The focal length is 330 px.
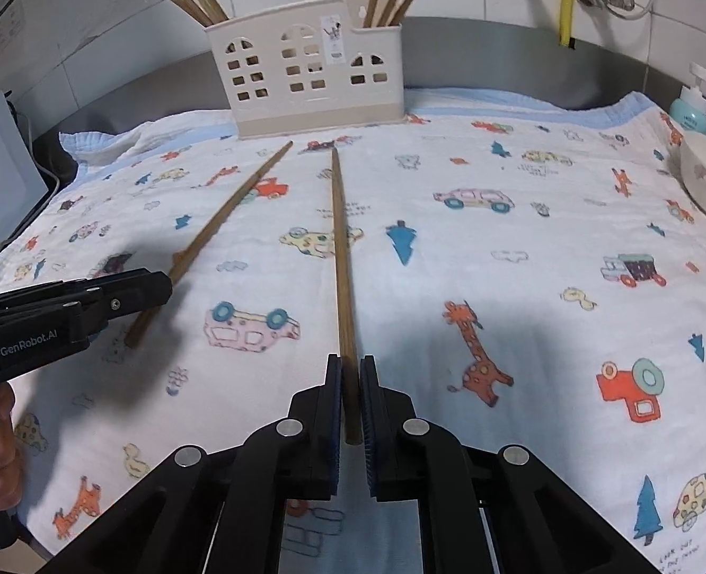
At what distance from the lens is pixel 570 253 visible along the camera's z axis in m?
0.167

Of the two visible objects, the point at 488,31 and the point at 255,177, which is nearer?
the point at 255,177

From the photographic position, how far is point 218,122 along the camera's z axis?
0.365m

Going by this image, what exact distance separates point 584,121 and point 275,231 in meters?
0.407

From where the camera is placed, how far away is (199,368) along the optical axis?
5.69 inches

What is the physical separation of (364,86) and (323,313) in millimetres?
246

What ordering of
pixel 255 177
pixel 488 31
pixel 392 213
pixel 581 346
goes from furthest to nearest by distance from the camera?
pixel 488 31 → pixel 255 177 → pixel 392 213 → pixel 581 346

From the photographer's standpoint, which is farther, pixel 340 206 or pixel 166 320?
pixel 340 206

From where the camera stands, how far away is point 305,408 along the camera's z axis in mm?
89

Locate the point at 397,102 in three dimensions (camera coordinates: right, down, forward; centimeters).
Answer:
(4.7, -19.0, 29.6)

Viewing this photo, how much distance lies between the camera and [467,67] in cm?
33.9

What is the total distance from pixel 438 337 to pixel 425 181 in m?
0.132

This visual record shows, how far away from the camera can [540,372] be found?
0.406 feet

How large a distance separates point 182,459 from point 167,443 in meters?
0.078

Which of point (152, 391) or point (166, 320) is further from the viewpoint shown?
point (166, 320)

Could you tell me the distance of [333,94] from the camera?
0.287m

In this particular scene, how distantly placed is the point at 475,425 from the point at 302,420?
72mm

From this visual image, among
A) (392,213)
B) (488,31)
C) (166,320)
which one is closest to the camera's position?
(166,320)

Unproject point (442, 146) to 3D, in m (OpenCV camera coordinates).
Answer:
(0.081, -0.126, 0.266)

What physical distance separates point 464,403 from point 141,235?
0.262 meters

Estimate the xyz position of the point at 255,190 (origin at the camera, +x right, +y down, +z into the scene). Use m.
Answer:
(-0.078, -0.078, 0.245)

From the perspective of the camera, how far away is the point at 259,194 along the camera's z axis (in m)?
0.239

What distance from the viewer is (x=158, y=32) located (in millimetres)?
294
